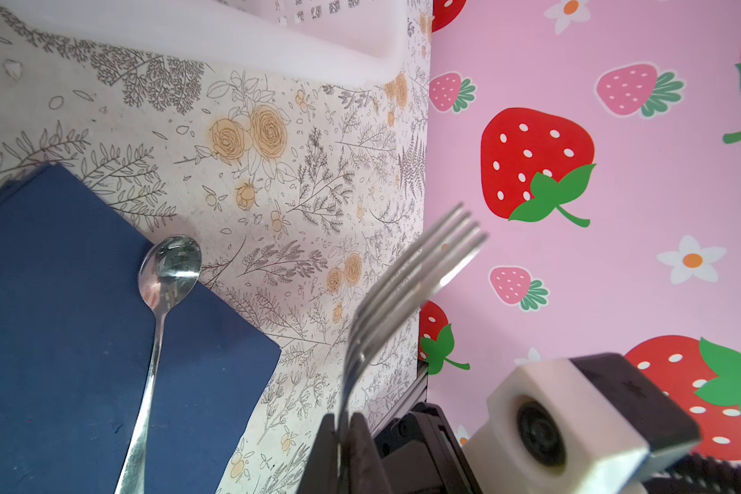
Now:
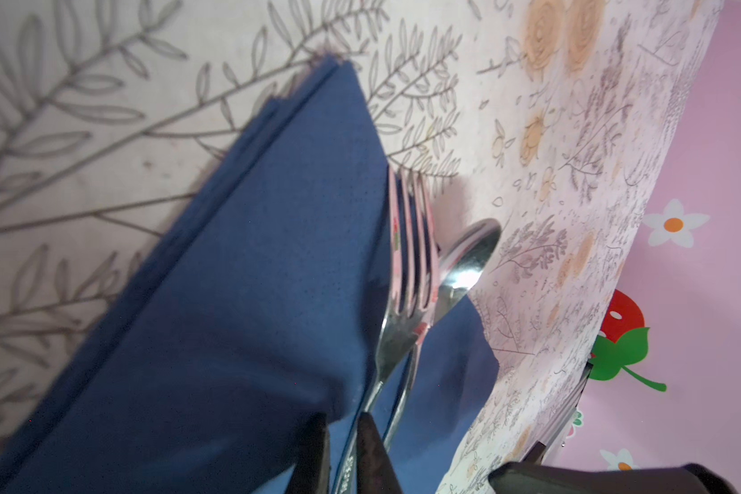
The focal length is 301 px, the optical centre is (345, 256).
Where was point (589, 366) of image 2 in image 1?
[423, 363]
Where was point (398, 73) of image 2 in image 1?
[104, 166]
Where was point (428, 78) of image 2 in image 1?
[130, 167]
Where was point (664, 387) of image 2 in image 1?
[468, 366]
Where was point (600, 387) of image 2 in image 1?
[436, 379]
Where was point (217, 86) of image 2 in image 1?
out of view
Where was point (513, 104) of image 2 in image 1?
[217, 177]
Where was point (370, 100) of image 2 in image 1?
[84, 179]
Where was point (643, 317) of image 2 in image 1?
[446, 317]
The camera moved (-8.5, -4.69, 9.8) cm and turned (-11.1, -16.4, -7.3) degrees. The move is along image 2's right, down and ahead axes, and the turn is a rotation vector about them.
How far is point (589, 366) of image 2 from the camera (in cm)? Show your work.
In image 1: (423, 363)
Lens distortion: small, but non-square pixels can throw off triangulation
Estimated depth: about 51.7 cm
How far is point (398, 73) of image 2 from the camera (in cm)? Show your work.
In image 1: (104, 166)
Lens distortion: small, but non-square pixels can throw off triangulation
Estimated depth: about 7.8 cm
